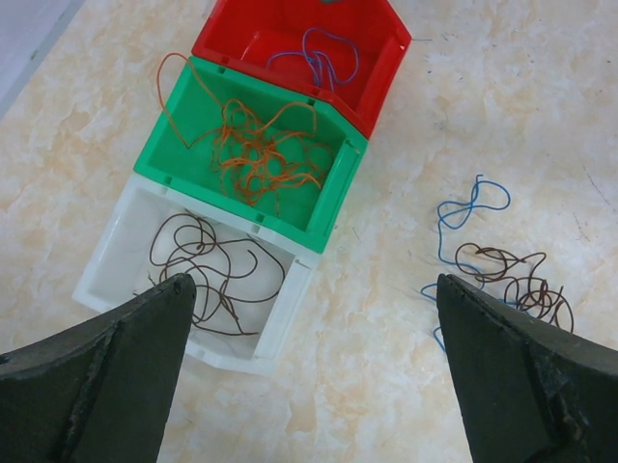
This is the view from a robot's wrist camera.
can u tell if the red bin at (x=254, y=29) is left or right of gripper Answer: left
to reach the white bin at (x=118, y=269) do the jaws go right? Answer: no
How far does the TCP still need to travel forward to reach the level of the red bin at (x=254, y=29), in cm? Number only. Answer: 38.4
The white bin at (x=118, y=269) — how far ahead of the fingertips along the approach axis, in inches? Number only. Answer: 5.6
